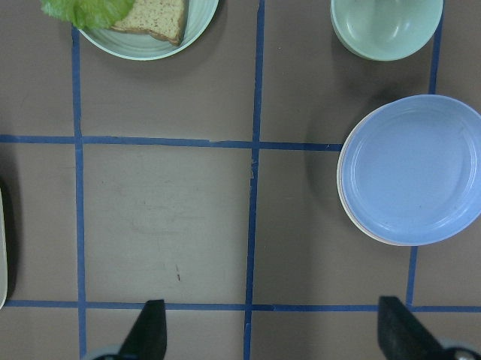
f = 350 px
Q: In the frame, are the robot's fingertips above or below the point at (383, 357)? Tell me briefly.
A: The robot's fingertips appear above the point at (383, 357) in the frame.
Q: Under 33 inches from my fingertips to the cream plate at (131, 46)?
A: Yes.
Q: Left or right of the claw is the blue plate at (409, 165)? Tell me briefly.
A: For alignment with the blue plate at (409, 165), the direction of travel is right.
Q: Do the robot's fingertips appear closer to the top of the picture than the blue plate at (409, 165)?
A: No.
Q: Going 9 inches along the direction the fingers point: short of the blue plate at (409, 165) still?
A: Yes.
